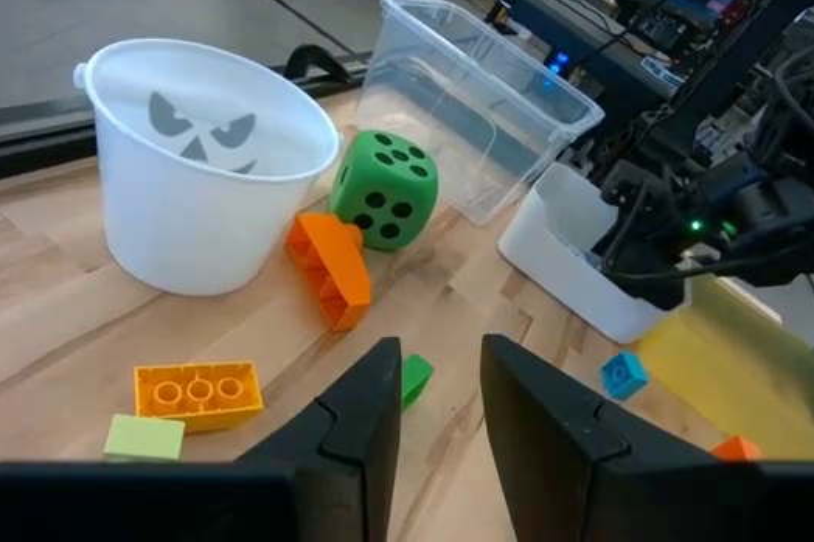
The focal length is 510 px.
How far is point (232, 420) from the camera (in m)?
0.280
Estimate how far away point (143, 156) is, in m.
0.261
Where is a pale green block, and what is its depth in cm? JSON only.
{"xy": [143, 438], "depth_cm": 23.5}
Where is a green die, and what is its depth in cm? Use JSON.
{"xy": [386, 185], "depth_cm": 41.7}
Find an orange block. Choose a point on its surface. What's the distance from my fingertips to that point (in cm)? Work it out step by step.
Where the fingertips would meet: at (445, 355), depth: about 11.0 cm
Orange block: at (323, 241), depth: about 39.2 cm
Ahead = object depth - fingertip depth = 39.2 - 11.0 = 28.2 cm
Right of the fingertips: about -6.8 cm
Down from the fingertips: about -3.9 cm
Total distance = sqrt(ahead^2 + right^2 + down^2) = sqrt(28.2^2 + (-6.8)^2 + (-3.9)^2) = 29.3 cm
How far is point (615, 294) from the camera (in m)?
0.504
